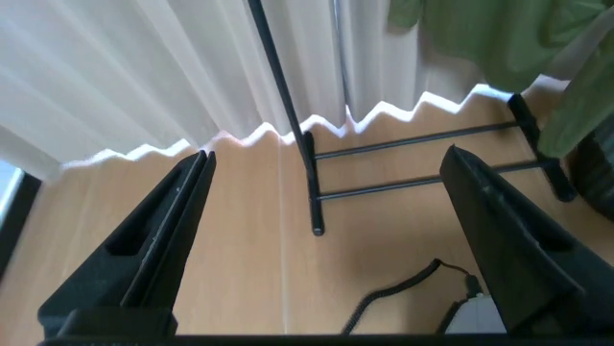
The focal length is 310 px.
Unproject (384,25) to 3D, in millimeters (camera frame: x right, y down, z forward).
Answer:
(223, -414, 891)

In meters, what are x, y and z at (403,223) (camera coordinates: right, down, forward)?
(0.309, 0.160, 0.993)

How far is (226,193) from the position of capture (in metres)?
1.178

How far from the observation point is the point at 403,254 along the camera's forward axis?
3.118 ft

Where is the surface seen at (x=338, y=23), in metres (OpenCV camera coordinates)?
(0.087, -0.392, 0.833)

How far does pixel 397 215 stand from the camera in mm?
1008

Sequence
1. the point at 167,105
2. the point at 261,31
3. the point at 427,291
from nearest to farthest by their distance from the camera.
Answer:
the point at 261,31, the point at 427,291, the point at 167,105

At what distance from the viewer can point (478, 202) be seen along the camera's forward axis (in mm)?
137

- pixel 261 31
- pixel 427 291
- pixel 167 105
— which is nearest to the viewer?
pixel 261 31

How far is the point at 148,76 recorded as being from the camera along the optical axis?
98.2cm

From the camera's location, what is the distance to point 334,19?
819 mm

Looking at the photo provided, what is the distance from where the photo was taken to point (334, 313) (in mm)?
912

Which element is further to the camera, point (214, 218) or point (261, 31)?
point (214, 218)

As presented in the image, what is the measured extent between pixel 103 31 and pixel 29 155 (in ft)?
2.557

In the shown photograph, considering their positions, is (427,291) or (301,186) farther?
(301,186)

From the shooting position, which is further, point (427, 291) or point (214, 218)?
point (214, 218)

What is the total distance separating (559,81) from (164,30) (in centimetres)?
129.7

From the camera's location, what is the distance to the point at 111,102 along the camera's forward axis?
3.512 feet

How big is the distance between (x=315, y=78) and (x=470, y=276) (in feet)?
2.456

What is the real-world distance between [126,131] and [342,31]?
904mm

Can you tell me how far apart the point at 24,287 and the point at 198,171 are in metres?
1.474

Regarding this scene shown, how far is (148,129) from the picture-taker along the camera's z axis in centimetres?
121.4

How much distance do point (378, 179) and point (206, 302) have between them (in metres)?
0.690
